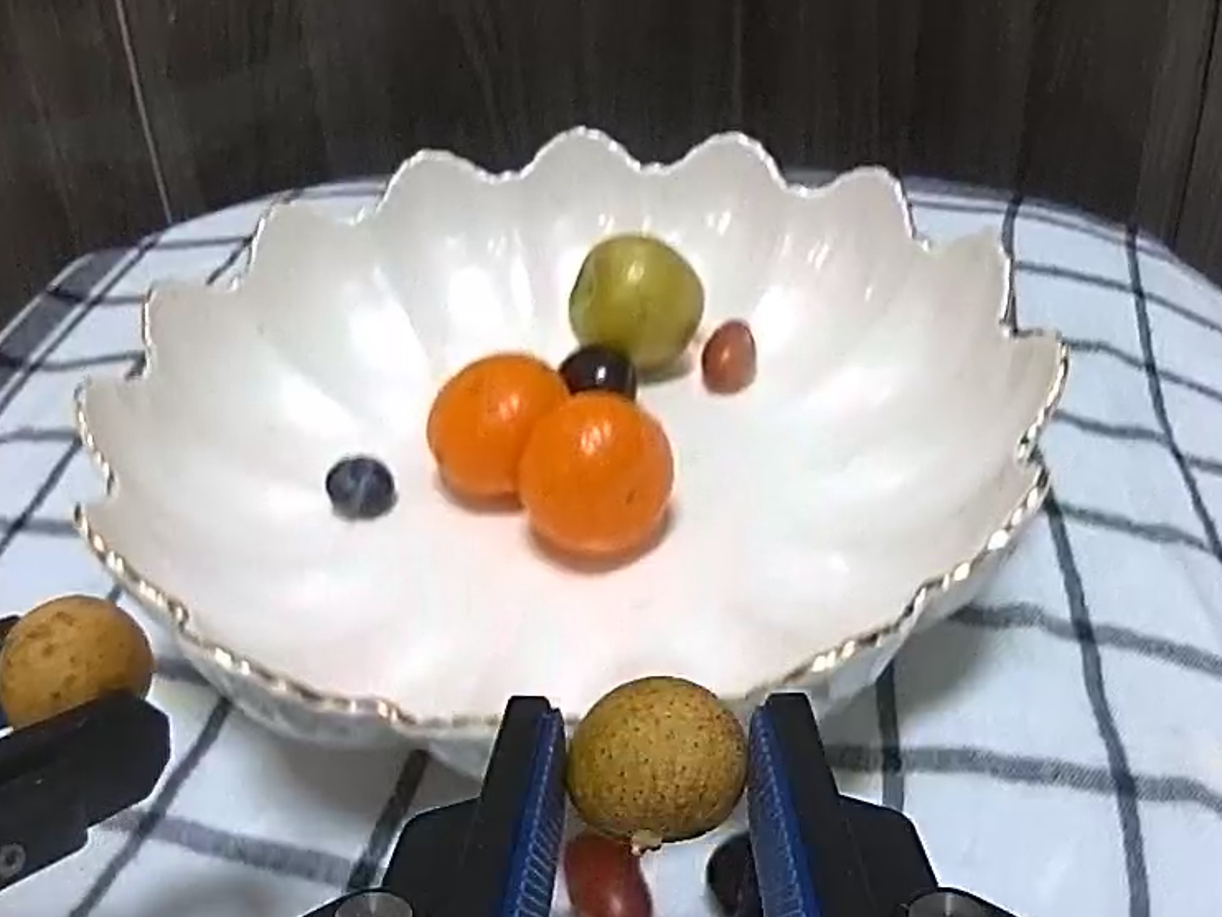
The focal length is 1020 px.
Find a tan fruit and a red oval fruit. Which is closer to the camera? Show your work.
Tan fruit: at (662, 754), depth ~ 11.5 cm
Red oval fruit: at (607, 888), depth ~ 20.4 cm
Depths: 11.5 < 20.4
Answer: tan fruit
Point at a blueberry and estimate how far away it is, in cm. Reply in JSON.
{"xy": [360, 485], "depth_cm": 30.7}
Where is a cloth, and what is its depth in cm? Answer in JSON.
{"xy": [1184, 739], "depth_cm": 23.3}
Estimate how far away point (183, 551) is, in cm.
26.4
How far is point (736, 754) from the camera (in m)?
0.119
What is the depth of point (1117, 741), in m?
0.236
